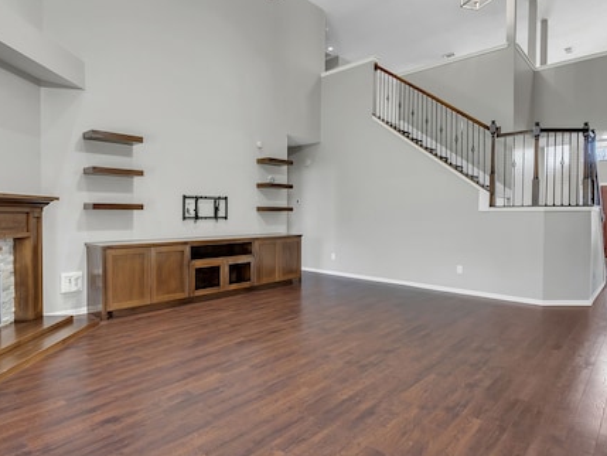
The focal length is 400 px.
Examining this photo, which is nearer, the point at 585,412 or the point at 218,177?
the point at 585,412

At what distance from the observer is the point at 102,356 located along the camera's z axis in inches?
130

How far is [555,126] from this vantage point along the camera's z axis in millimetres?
7530

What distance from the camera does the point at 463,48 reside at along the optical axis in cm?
988

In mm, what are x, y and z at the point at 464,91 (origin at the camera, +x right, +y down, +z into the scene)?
(2878, -2442, 7267)

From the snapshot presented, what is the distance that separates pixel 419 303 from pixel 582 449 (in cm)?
314

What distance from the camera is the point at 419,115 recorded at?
751cm

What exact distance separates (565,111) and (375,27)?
4.08 m

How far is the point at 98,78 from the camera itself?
4.63 meters

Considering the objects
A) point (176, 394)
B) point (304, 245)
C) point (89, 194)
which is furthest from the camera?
point (304, 245)

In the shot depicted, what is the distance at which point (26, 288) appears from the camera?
3.91 meters

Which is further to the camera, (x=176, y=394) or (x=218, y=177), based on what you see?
(x=218, y=177)

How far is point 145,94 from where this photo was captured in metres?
5.08

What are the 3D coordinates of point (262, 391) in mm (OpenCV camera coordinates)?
(-271, 1073, 2645)

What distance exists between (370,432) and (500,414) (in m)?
0.82

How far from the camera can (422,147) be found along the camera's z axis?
248 inches

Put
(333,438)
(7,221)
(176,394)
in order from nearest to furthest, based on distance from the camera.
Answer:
1. (333,438)
2. (176,394)
3. (7,221)

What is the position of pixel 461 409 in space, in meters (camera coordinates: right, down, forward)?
(0.94, 1.08, 2.42)

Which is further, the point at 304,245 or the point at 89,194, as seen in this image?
the point at 304,245

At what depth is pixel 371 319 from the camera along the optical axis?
4.41 m

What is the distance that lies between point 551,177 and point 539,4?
130 inches

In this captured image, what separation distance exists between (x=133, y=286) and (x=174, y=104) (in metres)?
2.49

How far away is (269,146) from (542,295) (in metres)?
4.52
